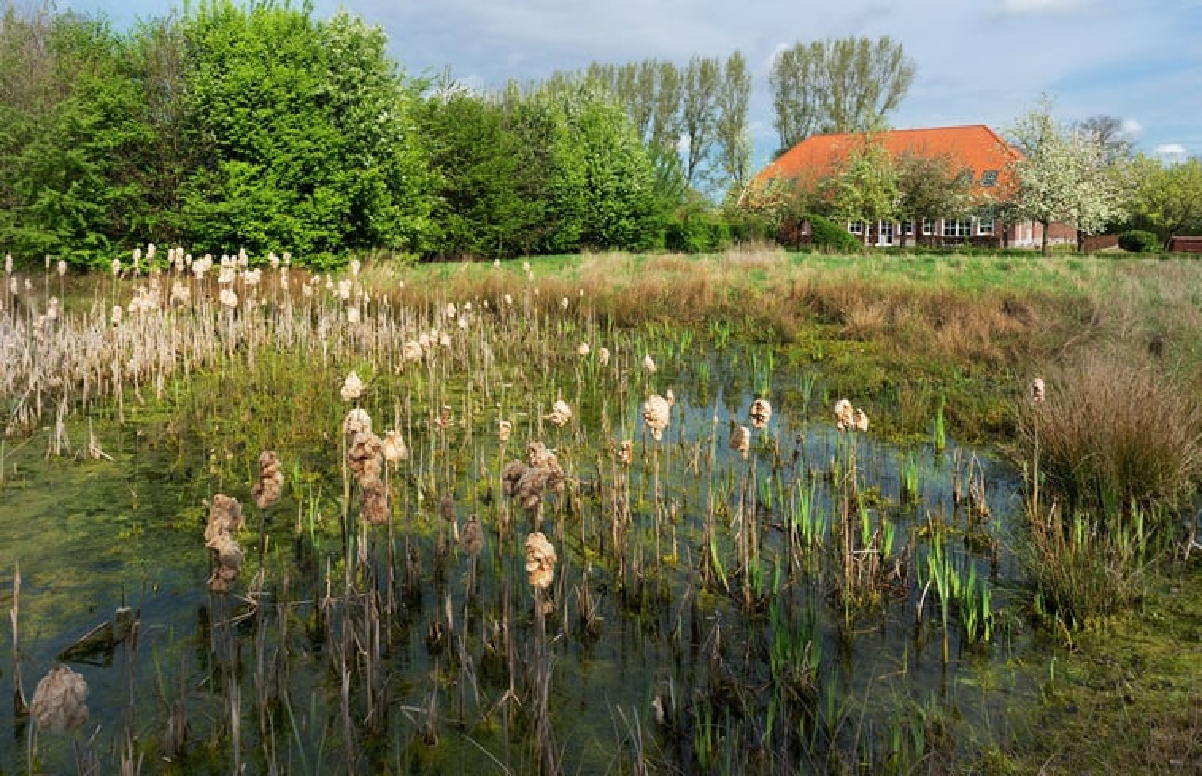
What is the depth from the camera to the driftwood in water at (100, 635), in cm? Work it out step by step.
Edges: (66, 662), (137, 609)
Physical size parallel to the image plane ≈ 37.2 cm
Size in the image = √((137 - 66)² + (662 - 609)²) = 89 px
Focal length ≈ 820 px
Distance from the camera = focal length × physical size / size in the image = 820 × 37.2 / 89 = 342.7 cm
